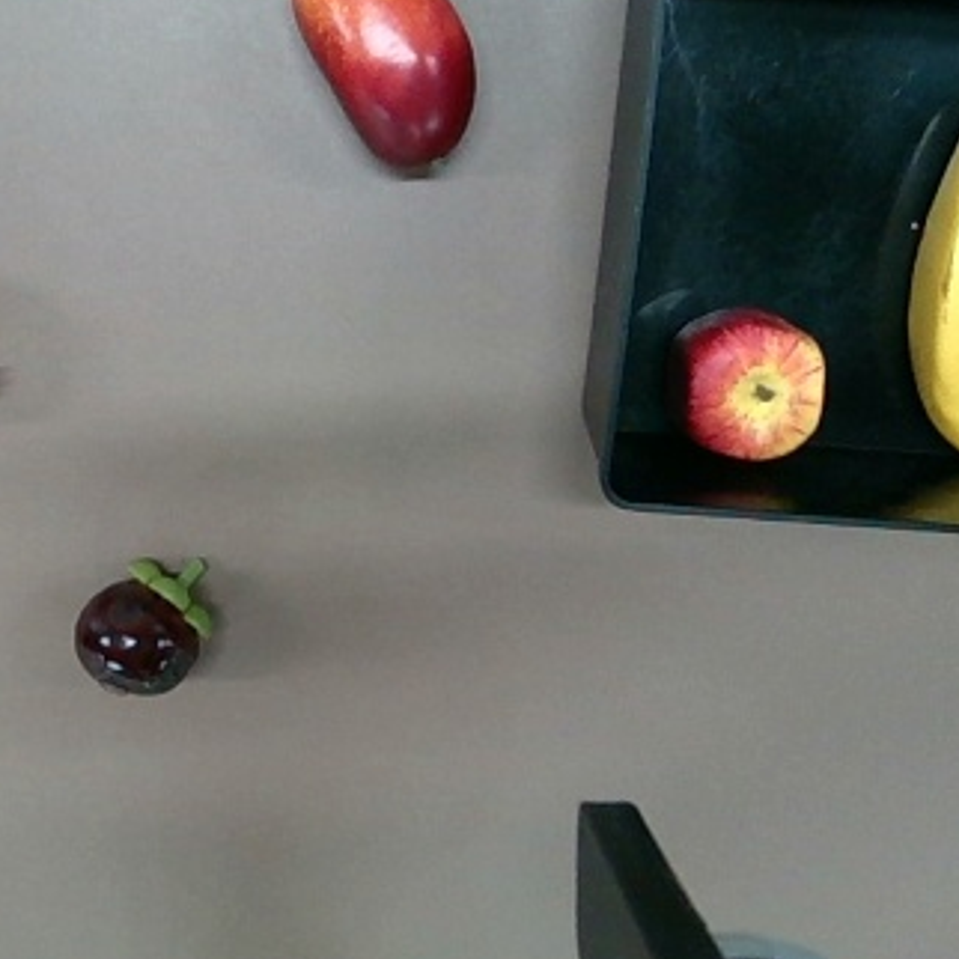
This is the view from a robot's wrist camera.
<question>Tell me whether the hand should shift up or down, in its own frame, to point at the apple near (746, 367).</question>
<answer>up</answer>
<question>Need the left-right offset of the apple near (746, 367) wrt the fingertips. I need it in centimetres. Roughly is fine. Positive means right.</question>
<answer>20</answer>
